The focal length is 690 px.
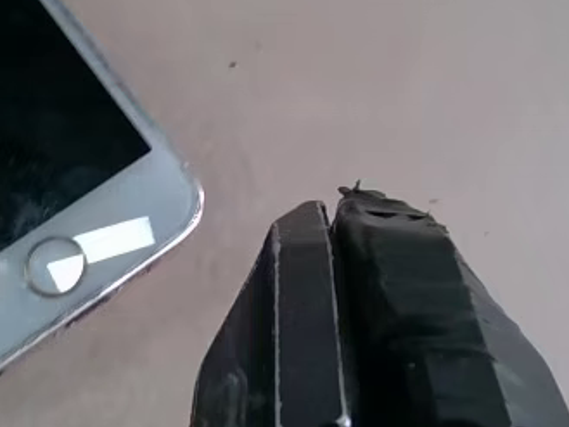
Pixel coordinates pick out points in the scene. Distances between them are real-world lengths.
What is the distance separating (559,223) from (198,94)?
0.089m

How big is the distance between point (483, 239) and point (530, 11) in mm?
68

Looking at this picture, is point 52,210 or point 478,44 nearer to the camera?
point 52,210

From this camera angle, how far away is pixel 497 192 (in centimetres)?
15.9

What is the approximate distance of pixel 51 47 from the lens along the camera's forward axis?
127mm

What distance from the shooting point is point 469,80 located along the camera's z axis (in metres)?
0.168

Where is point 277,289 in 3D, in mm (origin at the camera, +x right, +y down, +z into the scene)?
(-1, 8, 72)

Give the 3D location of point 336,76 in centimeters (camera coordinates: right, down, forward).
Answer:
(1.2, -3.2, 15.9)

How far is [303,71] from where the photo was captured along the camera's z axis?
158 millimetres

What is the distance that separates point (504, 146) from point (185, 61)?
7.8cm

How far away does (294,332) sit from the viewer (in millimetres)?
66

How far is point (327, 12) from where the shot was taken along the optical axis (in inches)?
6.47

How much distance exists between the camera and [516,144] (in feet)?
0.541

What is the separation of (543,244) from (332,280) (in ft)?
0.330

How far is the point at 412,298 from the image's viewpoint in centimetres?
6.7

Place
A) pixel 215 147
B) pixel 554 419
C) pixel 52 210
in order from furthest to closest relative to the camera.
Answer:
pixel 215 147, pixel 52 210, pixel 554 419

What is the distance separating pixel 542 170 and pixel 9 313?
0.122 metres

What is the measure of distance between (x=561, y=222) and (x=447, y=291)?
0.104 meters

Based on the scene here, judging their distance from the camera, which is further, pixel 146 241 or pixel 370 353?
pixel 146 241

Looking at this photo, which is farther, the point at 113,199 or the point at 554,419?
the point at 113,199

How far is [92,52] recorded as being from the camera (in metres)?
0.128

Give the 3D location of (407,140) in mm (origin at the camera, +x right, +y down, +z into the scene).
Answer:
(28, -17, 158)

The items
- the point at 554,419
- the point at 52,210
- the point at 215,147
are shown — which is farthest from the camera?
the point at 215,147
